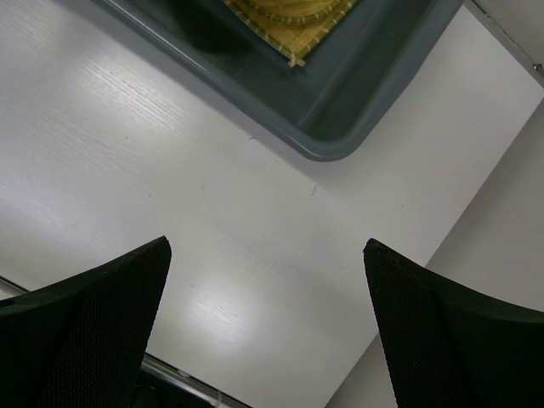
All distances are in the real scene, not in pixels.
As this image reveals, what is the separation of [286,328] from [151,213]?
0.876 feet

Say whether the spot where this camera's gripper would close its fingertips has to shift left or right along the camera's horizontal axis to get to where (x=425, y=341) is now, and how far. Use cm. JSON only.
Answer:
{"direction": "right", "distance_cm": 4.4}

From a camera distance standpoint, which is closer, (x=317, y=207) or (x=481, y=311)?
(x=481, y=311)

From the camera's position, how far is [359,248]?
0.523 m

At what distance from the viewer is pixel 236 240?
48.5 cm

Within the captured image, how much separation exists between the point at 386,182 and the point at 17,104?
511mm

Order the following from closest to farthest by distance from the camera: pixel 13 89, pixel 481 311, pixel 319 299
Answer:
pixel 481 311 < pixel 13 89 < pixel 319 299

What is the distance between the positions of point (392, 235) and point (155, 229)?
0.358 meters

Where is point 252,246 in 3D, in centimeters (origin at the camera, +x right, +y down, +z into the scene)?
(-3.9, 6.5, 49.0)

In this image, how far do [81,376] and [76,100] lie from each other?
17.08 inches

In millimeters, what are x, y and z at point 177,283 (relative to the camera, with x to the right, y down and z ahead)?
(-147, 117, 477)

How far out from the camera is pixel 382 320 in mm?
121

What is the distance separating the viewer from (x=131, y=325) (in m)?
0.110

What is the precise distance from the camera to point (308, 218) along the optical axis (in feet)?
1.643

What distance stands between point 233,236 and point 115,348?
1.257 ft

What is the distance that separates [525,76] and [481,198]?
209mm

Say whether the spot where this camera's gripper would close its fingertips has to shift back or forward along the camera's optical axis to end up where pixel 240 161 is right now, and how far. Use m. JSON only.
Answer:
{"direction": "forward", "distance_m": 0.322}

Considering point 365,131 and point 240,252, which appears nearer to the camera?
point 365,131

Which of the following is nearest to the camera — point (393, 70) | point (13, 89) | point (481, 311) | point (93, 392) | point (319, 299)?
point (481, 311)

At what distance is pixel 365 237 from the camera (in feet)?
1.714

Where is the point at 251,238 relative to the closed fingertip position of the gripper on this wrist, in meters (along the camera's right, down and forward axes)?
(-0.036, 0.035, 0.339)

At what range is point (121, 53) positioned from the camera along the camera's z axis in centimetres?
42.5

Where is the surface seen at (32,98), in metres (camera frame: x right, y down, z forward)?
(-0.309, -0.129, 0.412)

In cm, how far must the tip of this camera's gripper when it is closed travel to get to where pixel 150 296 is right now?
5.2

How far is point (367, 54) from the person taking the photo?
17.53 inches

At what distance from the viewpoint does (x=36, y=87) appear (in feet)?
1.350
